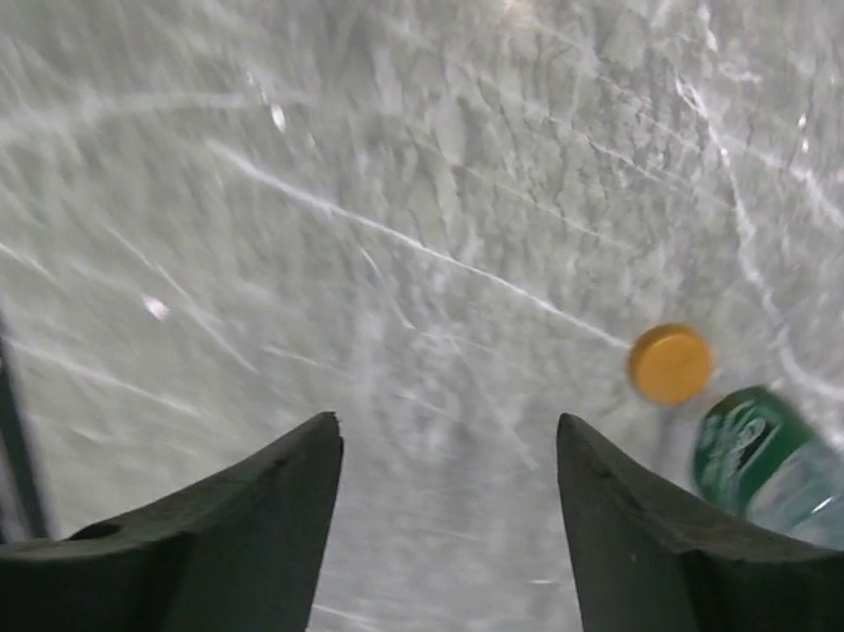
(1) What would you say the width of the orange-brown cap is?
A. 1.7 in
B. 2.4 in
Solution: A
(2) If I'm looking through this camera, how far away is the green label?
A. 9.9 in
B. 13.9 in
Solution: A
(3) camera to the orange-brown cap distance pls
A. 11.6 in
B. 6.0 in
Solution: A
